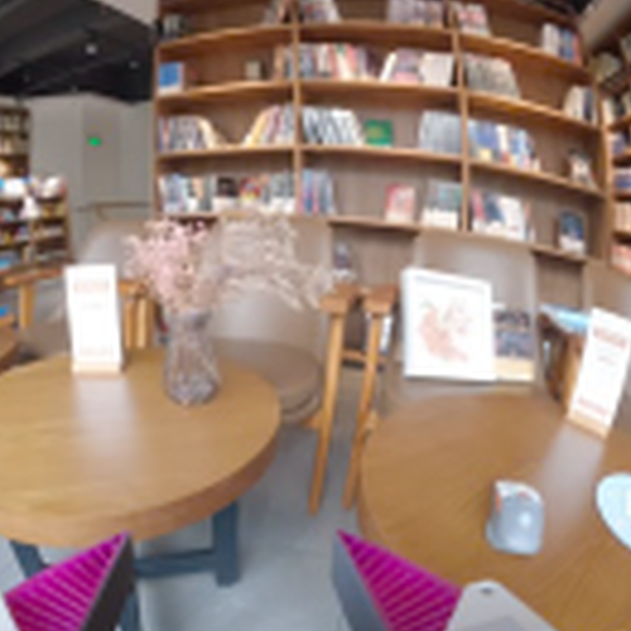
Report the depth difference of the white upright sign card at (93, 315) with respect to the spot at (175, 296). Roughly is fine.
13 cm.
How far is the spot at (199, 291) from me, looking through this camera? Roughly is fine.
That's 60 cm.
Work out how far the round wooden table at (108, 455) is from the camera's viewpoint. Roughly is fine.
The depth is 47 cm.
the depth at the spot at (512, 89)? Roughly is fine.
Close to 176 cm.
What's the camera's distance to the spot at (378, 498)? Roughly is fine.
That's 45 cm.
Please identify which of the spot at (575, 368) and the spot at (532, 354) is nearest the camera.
The spot at (575, 368) is the nearer one.
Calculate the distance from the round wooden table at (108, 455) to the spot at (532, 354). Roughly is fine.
I get 116 cm.
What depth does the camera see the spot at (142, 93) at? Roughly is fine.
That's 474 cm.
